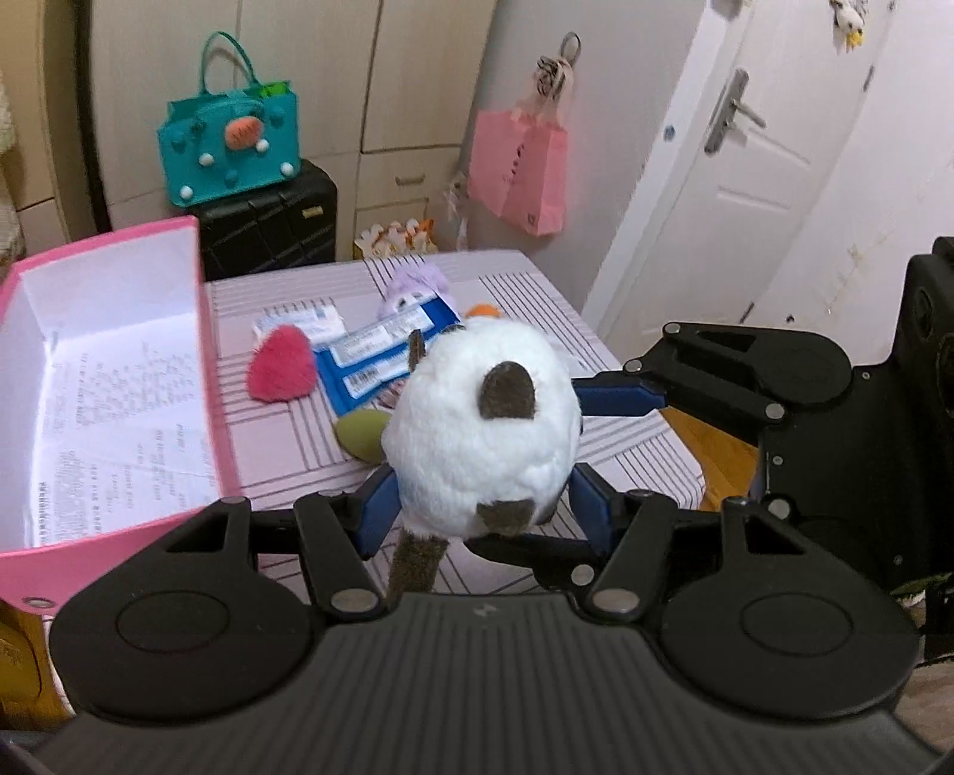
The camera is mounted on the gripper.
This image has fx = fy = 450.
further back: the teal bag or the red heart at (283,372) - The teal bag
